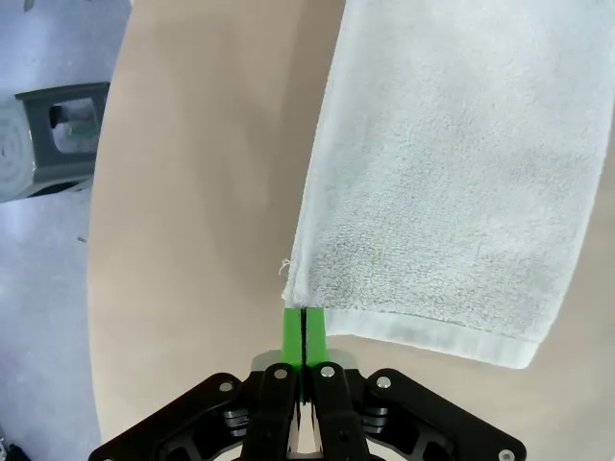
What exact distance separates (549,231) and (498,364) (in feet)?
0.302

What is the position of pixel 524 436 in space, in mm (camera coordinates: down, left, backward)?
(175, -190, -225)

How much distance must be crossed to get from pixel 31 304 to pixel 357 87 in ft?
6.188

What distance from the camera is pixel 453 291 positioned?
17.9 centimetres

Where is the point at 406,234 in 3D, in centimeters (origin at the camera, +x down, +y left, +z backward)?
(-0.1, -5.1, -17.3)

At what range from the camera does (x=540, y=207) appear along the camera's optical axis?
168mm

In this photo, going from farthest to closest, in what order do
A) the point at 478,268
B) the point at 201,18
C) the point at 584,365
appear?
1. the point at 584,365
2. the point at 478,268
3. the point at 201,18

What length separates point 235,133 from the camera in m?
0.172

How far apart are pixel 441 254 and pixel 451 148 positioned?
0.055m

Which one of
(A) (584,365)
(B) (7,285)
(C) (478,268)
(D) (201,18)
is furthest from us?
(B) (7,285)

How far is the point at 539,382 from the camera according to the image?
0.207 m

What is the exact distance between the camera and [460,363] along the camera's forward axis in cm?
20.4

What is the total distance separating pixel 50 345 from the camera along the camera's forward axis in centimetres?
141.8

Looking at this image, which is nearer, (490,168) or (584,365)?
(490,168)

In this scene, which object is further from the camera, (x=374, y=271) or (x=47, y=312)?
(x=47, y=312)

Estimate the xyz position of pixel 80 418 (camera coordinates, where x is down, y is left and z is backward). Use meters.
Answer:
(1.127, 1.396, -1.616)

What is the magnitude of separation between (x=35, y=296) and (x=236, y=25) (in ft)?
5.828

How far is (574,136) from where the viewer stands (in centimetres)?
15.5

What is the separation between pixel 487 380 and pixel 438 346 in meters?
0.065

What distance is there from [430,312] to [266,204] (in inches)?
4.22

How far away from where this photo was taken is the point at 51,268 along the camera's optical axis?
1247mm

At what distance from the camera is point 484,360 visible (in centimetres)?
19.3
